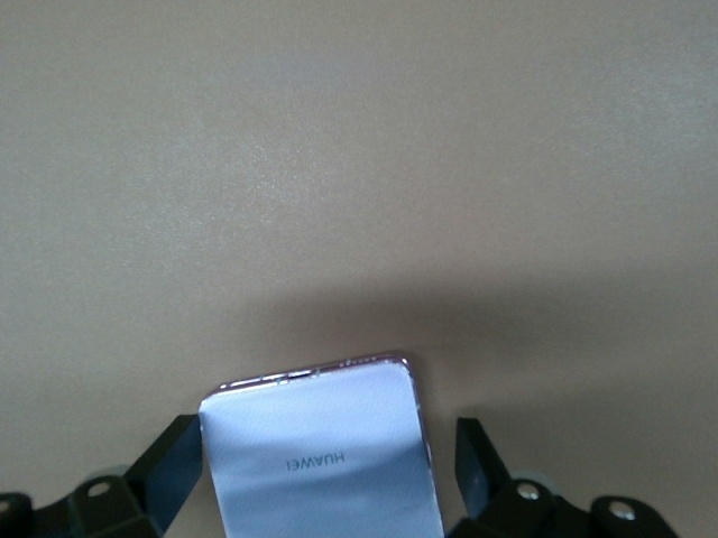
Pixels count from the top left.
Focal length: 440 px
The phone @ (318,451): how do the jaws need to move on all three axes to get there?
0.4 cm left; 0.0 cm down; 1.6 cm back

